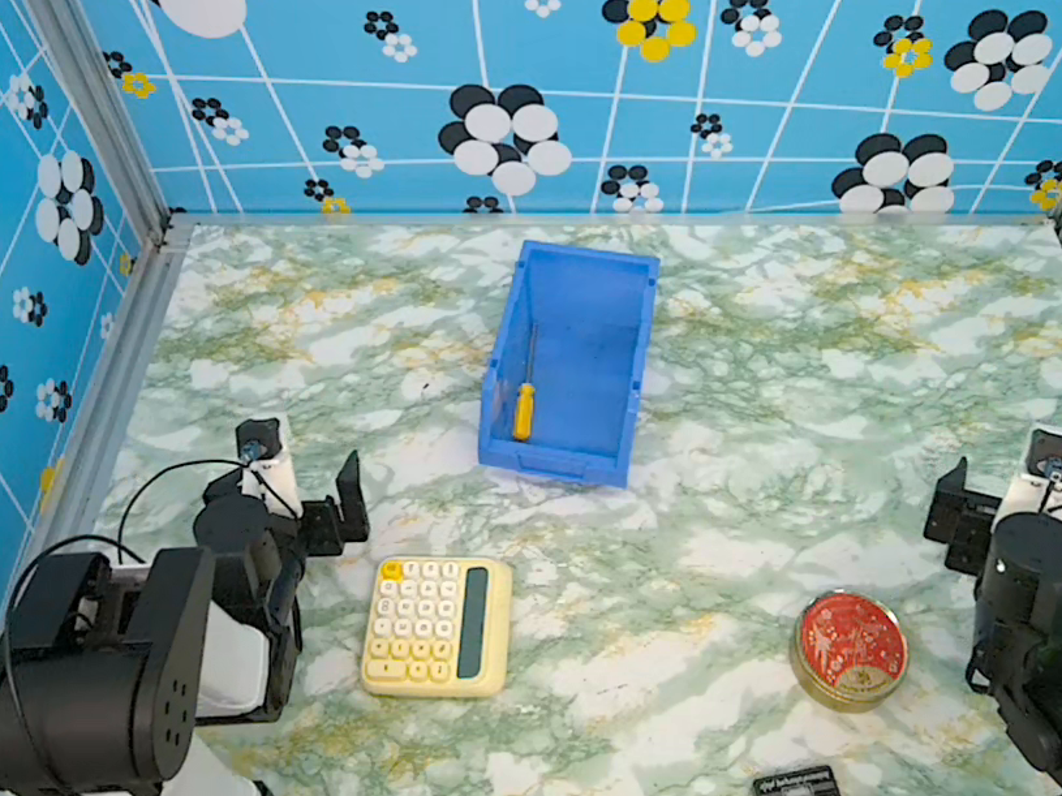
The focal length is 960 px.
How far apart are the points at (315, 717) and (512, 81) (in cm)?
70.3
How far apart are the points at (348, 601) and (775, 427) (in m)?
0.474
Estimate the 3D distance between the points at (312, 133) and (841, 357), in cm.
68.3
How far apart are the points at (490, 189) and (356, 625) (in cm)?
57.7
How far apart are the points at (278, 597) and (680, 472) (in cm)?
42.4
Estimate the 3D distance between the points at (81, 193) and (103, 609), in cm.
70.7
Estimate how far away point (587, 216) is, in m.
1.275
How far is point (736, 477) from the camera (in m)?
1.000
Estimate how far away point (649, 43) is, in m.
1.080
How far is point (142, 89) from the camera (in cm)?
111.4
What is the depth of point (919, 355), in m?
1.090
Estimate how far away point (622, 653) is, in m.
0.880
